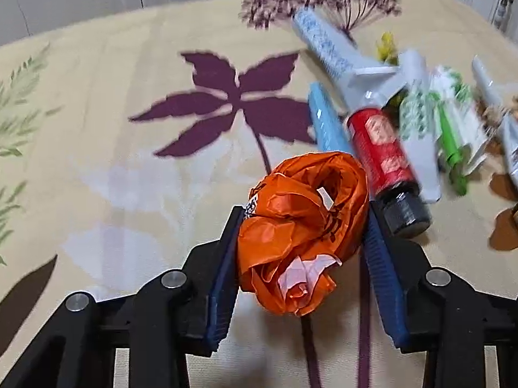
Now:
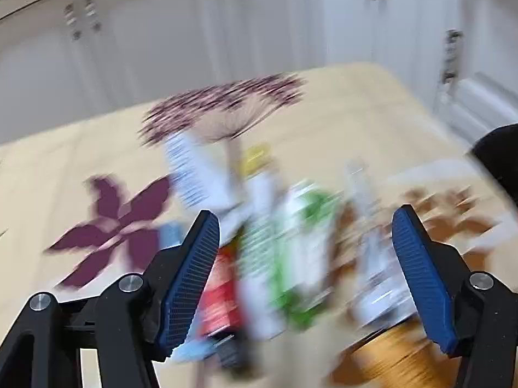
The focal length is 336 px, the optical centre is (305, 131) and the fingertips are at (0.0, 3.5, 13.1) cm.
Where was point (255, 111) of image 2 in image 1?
[364, 13]
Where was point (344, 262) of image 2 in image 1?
[490, 136]
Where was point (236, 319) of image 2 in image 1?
[410, 175]
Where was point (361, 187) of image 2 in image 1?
[489, 81]
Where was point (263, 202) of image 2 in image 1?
[418, 73]
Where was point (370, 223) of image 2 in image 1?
[501, 111]
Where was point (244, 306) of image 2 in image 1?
[415, 165]
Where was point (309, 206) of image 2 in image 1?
[456, 85]
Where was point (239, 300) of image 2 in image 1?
[409, 159]
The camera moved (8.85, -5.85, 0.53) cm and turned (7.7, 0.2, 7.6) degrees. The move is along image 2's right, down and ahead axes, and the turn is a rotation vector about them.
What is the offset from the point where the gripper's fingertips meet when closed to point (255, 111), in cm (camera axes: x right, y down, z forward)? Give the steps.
In image 1: (364, 13)
Lens distortion: small
Without the rotation = (364, 13) rotated by (-7.7, -0.2, -7.6) degrees = (348, 55)
Parallax in x = 348 − 255 = 93 px
Pixels from centre = 348 − 305 = 43 px
Depth = (focal length × move right − pixels from centre × move ahead) ÷ parallax = (336 × 8.85 − 43 × 0.53) ÷ 93 = (2973.6 − 22.79) ÷ 93 = 2950.81 ÷ 93 = 31.7 cm
Right of the camera = (x − centre x) × depth ÷ focal length = (255 − 305) × 31.7 ÷ 336 = -4.7 cm
Down from the camera = (y − centre y) × depth ÷ focal length = (111 − 131) × 31.7 ÷ 336 = -1.9 cm
From the fingertips = (right, down, depth) − fingertips = (-4.7, -1.9, 31.7) − (0.0, 3.5, 13.1) = (-4.7, -5.4, 18.6) cm
Between the fingers? no
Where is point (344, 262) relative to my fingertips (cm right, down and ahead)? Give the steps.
In image 1: (490, 136)
Lens distortion: too large to triangulate
Depth by eye ≈ 18.6 cm
Right of the camera ≈ 2.3 cm
Down from the camera ≈ 7.7 cm
From the fingertips = (right, down, depth) − fingertips = (2.3, 7.7, 18.6) − (0.0, 3.5, 13.1) = (2.3, 4.2, 5.5) cm
Between the fingers? no
